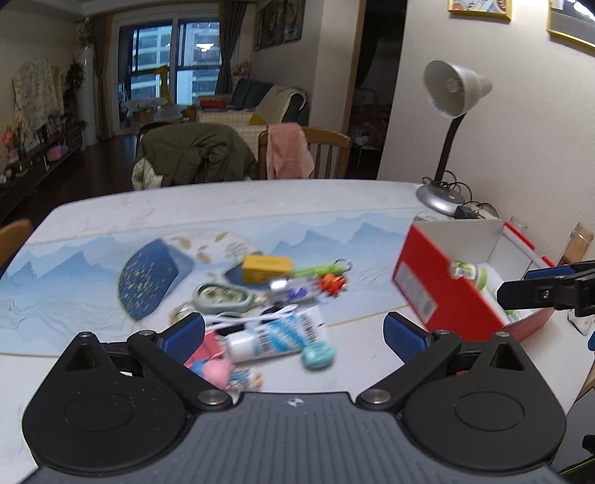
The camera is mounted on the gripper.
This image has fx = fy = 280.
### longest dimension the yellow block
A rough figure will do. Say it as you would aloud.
seven centimetres

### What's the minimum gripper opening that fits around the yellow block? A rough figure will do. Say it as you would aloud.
four centimetres

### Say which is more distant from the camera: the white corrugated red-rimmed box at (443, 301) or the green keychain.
the green keychain

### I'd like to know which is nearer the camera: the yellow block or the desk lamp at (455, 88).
the yellow block

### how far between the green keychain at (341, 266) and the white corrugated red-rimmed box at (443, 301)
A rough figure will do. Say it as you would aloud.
seventeen centimetres

